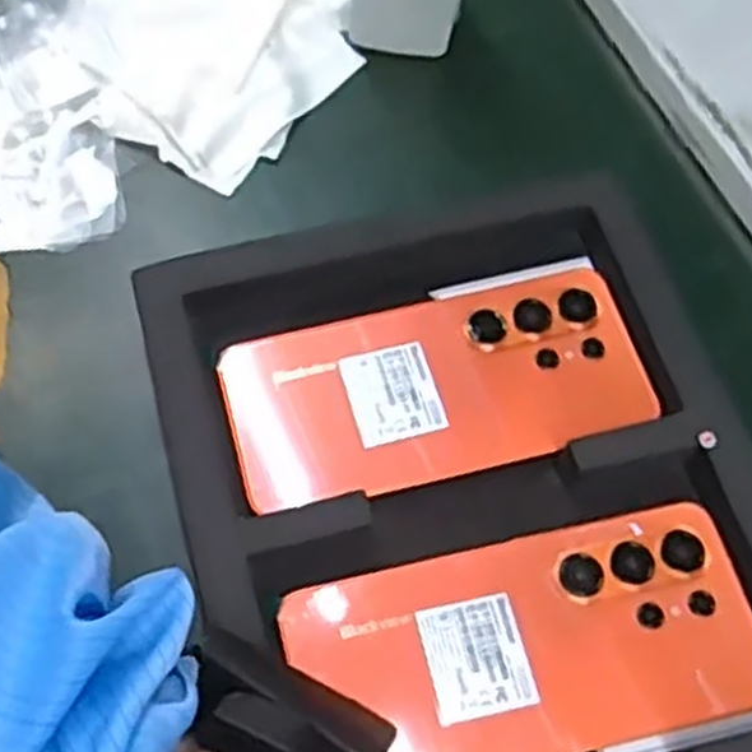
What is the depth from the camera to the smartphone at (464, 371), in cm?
41.5
